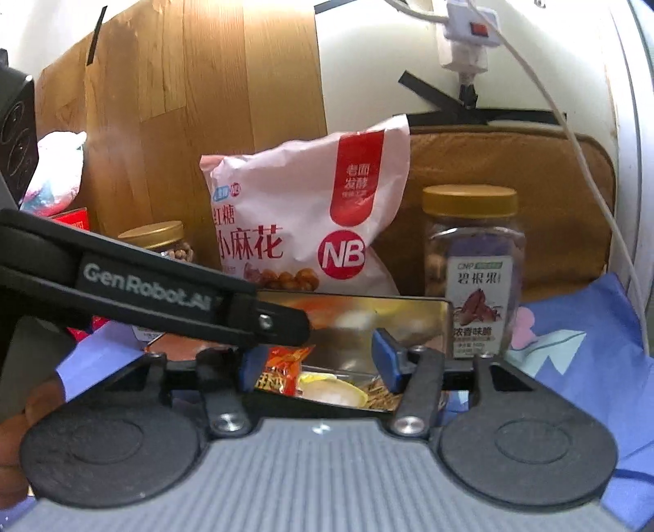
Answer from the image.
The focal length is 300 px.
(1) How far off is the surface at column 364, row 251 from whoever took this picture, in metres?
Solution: From where the picture was taken, the surface at column 364, row 251 is about 0.260 m away.
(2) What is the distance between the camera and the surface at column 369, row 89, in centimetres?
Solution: The range from the camera to the surface at column 369, row 89 is 30.3 cm.
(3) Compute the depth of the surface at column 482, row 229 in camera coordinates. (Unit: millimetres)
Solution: The depth of the surface at column 482, row 229 is 221 mm.
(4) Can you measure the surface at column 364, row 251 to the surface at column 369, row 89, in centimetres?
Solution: From the surface at column 364, row 251 to the surface at column 369, row 89 it is 19.2 cm.
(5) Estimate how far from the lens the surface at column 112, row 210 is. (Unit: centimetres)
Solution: The surface at column 112, row 210 lies at roughly 41.1 cm from the camera.
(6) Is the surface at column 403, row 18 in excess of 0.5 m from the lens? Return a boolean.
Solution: false
